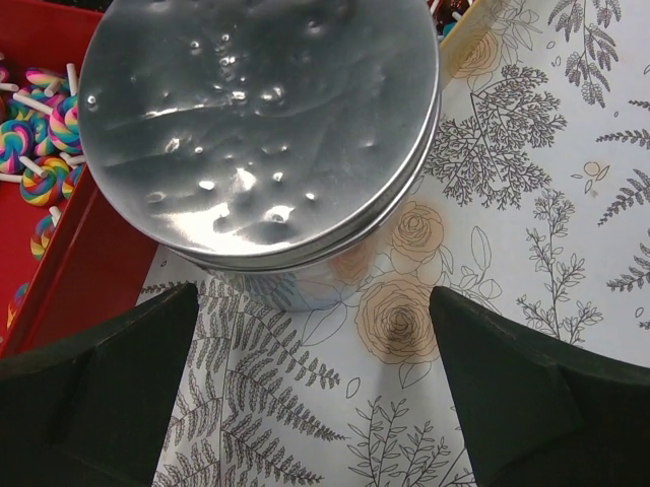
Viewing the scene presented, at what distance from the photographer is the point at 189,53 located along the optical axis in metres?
0.091

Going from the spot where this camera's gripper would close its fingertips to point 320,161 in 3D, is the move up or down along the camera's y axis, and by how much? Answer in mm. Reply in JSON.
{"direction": "up", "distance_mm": 36}

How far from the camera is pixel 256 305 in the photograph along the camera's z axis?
179 mm

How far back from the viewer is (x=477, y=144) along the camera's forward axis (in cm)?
19.3

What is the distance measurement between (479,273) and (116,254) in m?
0.155

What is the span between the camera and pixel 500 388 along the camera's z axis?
3.71 inches

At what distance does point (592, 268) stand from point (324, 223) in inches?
6.05

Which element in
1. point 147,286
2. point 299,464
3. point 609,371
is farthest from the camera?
point 147,286

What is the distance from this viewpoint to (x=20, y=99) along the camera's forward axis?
183 mm

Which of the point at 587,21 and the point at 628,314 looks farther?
the point at 587,21

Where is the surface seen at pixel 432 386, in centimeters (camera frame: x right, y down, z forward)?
(4.8, 5.8, 16.5)

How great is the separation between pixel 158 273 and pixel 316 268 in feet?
0.382

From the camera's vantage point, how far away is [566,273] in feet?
0.572

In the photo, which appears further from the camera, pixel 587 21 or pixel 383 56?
pixel 587 21

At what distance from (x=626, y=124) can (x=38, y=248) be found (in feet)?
0.941

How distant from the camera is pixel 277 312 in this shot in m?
0.177

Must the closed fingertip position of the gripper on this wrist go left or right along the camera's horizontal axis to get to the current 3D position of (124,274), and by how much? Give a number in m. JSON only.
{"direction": "left", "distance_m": 0.081}

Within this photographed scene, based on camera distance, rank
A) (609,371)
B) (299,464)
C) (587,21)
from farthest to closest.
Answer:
(587,21), (299,464), (609,371)

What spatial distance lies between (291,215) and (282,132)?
0.061 feet

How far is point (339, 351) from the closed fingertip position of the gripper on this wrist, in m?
0.037

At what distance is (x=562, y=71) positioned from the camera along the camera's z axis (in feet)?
0.661

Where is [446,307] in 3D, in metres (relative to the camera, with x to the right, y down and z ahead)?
(0.043, 0.020, 0.133)

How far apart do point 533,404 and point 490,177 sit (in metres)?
0.133

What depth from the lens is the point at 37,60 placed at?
198 mm

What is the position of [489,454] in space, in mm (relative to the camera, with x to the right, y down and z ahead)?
(44, 53, 100)

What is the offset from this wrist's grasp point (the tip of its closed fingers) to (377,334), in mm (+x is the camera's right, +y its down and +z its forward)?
(27, 20, 23)

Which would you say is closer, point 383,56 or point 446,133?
point 383,56
